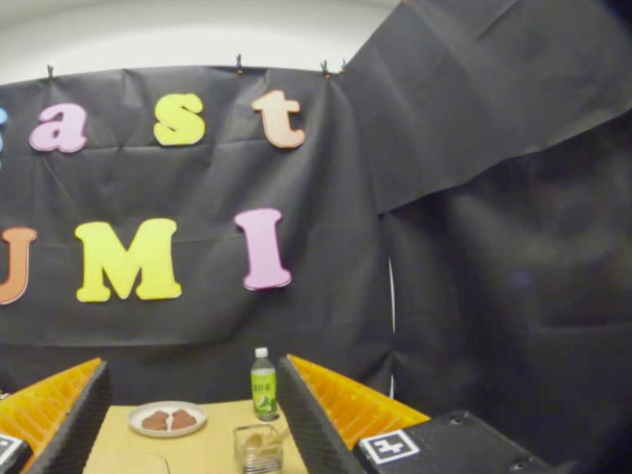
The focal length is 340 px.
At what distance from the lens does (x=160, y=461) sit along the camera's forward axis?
47.4 cm

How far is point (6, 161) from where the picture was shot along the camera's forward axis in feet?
2.560

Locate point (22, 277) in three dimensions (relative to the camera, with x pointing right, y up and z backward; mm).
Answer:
(-927, -161, -762)

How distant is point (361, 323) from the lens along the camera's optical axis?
3.887ft

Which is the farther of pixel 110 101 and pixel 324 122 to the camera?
pixel 324 122

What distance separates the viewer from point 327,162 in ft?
4.254

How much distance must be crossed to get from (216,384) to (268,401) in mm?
350

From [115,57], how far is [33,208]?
3.890ft

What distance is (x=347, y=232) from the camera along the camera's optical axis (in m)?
1.250

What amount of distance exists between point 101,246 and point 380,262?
100.5 centimetres

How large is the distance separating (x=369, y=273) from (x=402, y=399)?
1.873ft

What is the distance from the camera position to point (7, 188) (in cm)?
77.9

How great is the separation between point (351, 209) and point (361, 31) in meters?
1.836

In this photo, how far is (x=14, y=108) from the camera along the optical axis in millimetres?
800

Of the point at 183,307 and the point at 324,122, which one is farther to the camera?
the point at 324,122

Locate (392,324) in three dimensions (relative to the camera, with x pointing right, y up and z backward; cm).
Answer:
(31.3, -36.5, -121.8)

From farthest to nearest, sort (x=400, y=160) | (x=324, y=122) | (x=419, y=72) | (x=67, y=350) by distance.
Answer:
(x=324, y=122) > (x=400, y=160) > (x=419, y=72) > (x=67, y=350)

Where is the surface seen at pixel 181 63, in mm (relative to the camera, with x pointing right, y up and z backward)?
(-513, 865, -1185)

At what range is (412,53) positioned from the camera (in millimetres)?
953

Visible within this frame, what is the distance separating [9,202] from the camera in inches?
30.71

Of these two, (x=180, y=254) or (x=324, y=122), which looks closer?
(x=180, y=254)

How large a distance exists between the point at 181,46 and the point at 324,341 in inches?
70.93

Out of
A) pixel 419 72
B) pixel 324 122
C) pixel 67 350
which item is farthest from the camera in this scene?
pixel 324 122
